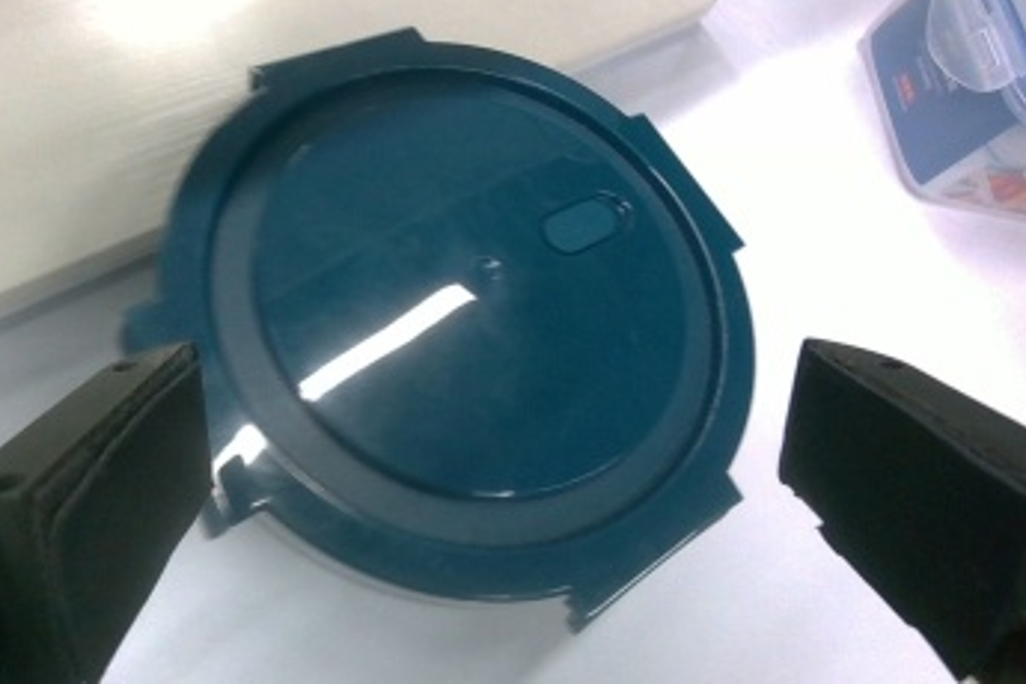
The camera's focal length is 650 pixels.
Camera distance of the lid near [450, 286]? Depth: 15 centimeters.
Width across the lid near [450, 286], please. Maybe 14 centimeters.
